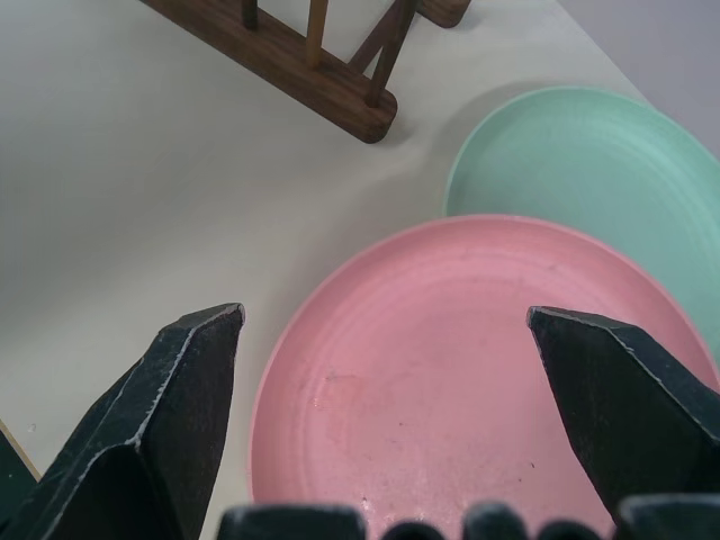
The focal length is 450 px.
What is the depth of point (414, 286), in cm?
20.8
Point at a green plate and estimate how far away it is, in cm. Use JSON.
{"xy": [588, 160], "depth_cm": 28.0}
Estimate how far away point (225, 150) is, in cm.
23.6
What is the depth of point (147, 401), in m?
0.06
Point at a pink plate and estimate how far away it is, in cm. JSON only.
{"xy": [406, 405], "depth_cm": 20.4}
